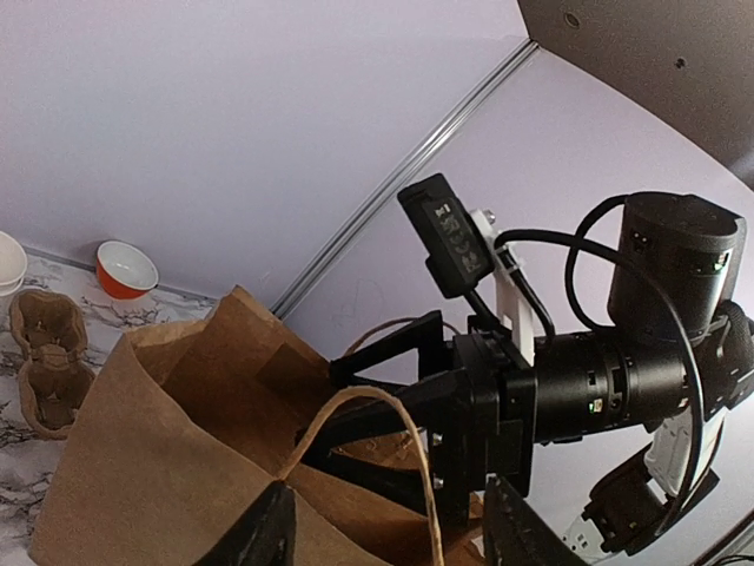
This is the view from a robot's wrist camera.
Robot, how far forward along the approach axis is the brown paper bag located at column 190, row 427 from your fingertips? 0.042 metres
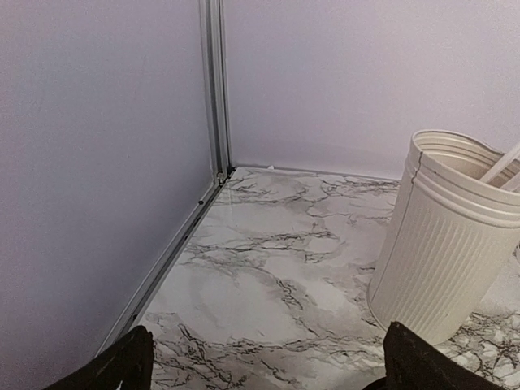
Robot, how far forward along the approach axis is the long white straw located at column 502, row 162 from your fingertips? 0.092 metres
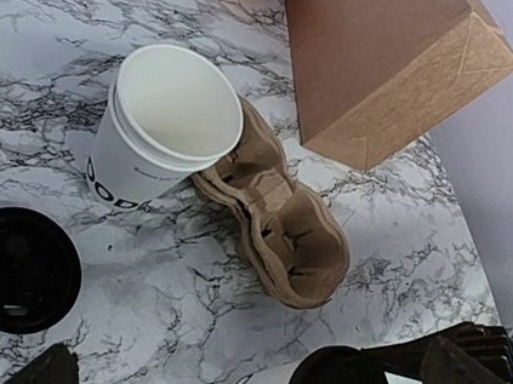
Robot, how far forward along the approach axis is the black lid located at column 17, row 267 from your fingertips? 0.136 metres
